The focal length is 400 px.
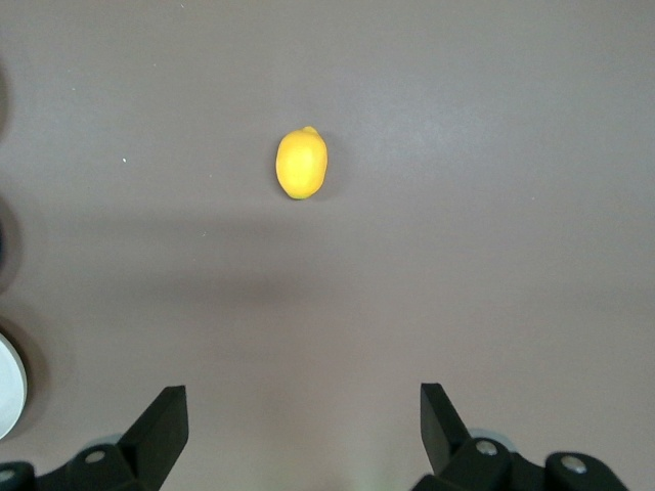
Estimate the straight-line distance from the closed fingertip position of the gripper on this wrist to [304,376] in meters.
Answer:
0.46

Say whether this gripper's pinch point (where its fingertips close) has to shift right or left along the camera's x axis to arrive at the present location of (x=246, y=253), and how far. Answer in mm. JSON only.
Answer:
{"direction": "left", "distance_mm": 108}

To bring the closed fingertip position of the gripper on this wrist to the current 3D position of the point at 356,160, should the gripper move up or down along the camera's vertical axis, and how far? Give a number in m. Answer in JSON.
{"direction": "up", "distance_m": 0.177}

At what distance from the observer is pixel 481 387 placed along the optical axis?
0.60 m

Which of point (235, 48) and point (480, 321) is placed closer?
point (235, 48)

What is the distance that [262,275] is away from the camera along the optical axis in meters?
0.57

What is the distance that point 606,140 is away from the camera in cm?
52.5

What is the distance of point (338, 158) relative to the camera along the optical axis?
0.53 meters

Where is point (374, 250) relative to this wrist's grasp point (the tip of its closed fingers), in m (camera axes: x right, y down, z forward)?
(0.073, -0.056, 0.395)

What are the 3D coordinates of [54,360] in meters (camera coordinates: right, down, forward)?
(-0.418, 0.172, 0.595)

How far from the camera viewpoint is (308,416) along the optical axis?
0.61 metres

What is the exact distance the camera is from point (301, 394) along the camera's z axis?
605 mm

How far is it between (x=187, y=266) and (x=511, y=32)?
1.746 feet

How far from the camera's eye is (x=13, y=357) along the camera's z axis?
560mm

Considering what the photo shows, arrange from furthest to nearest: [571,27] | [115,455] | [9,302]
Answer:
[9,302] > [571,27] > [115,455]

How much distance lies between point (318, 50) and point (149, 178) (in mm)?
283

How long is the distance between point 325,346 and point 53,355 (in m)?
0.41

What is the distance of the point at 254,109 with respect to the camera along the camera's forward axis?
1.712 ft

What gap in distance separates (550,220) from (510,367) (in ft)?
0.74

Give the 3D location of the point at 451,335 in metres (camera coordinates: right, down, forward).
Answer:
(0.180, 0.130, 0.584)

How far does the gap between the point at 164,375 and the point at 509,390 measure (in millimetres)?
526

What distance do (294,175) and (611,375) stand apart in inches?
22.07

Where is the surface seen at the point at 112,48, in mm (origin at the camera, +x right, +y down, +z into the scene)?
(-282, -257, 507)

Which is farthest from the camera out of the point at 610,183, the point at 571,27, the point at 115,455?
the point at 610,183

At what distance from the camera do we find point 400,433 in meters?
0.62
